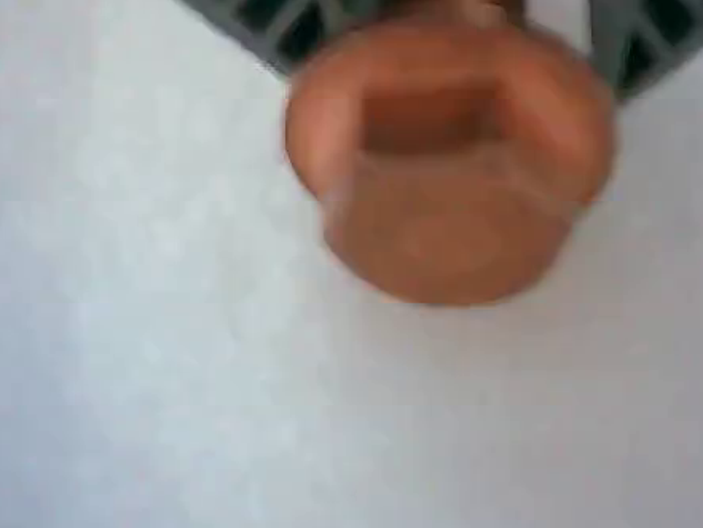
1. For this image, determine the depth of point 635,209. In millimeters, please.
128 millimeters
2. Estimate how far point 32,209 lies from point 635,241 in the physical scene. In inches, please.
4.3 inches
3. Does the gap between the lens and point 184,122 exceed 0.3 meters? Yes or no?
no
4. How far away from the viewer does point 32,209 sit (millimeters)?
131 millimeters
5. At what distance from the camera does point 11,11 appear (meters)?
0.115 meters
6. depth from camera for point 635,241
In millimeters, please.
131 millimeters
